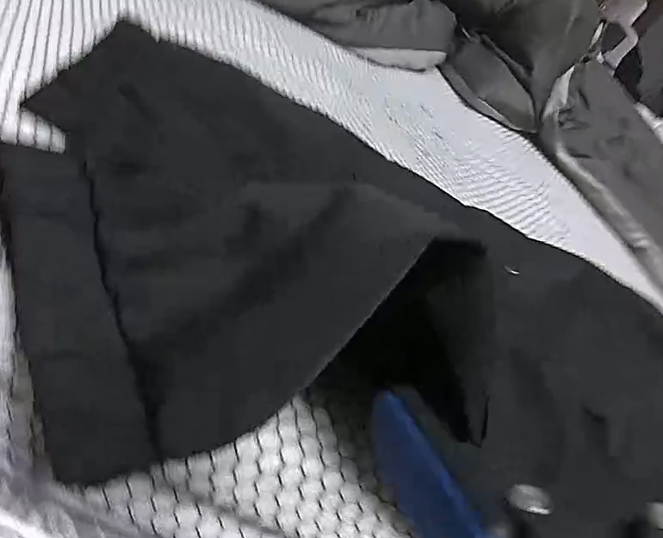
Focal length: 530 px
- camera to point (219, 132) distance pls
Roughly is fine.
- About 13 inches
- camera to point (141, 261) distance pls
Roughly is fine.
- About 8 inches
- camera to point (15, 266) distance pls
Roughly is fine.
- About 7 inches
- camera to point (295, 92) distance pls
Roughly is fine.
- About 20 inches
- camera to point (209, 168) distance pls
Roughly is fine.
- About 12 inches
